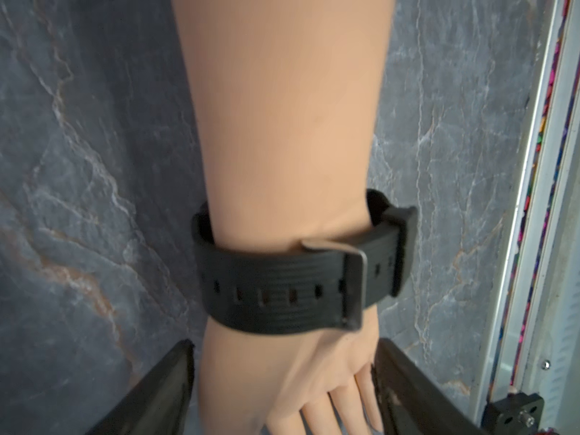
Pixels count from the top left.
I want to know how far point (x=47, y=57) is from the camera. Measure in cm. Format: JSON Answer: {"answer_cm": 8.4}
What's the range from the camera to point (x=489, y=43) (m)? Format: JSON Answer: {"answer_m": 0.150}
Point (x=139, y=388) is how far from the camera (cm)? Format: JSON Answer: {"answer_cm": 7.2}
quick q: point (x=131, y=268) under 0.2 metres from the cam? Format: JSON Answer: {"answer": true}
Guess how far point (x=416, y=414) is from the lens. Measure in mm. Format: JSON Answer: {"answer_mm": 68}
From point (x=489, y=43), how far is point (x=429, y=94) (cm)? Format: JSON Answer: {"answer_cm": 5.2}
